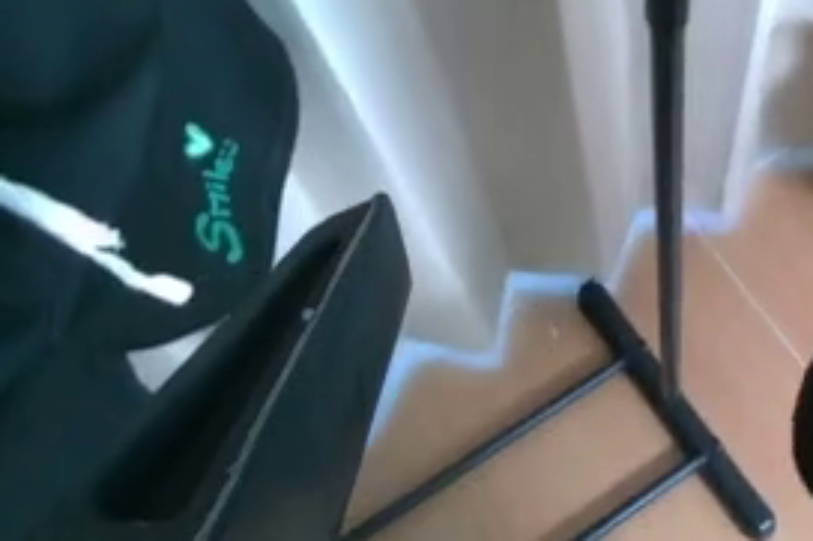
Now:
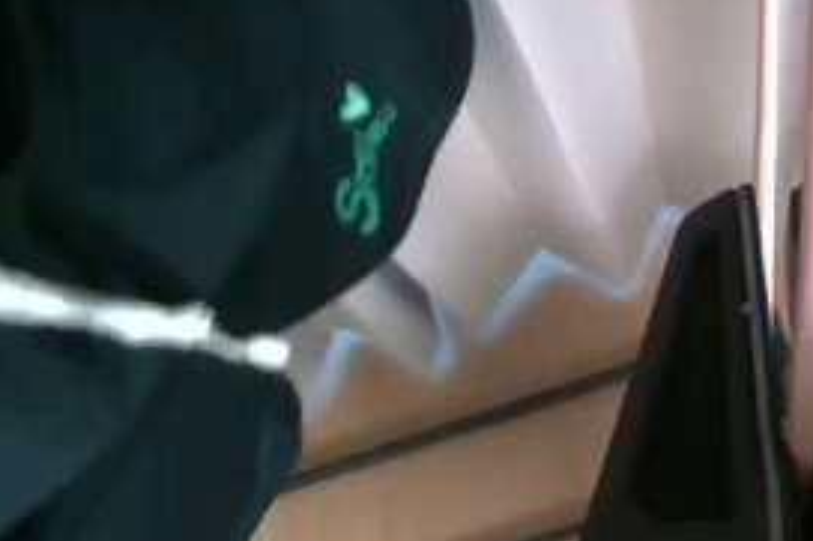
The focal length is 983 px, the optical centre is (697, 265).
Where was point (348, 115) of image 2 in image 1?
[192, 152]
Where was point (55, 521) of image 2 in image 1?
[8, 416]
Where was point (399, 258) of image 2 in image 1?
hidden
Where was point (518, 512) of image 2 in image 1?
out of view
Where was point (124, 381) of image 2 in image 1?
[61, 272]
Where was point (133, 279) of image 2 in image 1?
[43, 191]
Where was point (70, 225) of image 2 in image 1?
out of view
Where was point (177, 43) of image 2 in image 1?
out of view
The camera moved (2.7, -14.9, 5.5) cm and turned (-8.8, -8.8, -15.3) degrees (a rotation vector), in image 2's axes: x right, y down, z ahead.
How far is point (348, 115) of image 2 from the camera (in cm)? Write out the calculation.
In image 1: (192, 152)
Lens distortion: small
With the camera's turn undone = (192, 152) rotated by (8.8, 8.8, 15.3) degrees = (419, -100)
Parallax in y = -100 - 115 = -215 px
Pixels from centre = -100 - 265 = -365 px
Depth = (focal length * move down - pixels from centre * move ahead) / parallax = (983 * (-14.9) - (-365) * 5.5) / (-215) = (-14646.7 - (-2007.5)) / (-215) = -12639.2 / (-215) = 58.8 cm
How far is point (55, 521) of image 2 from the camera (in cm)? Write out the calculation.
In image 1: (8, 416)
Lens distortion: too large to triangulate
Estimated depth ≈ 33.1 cm
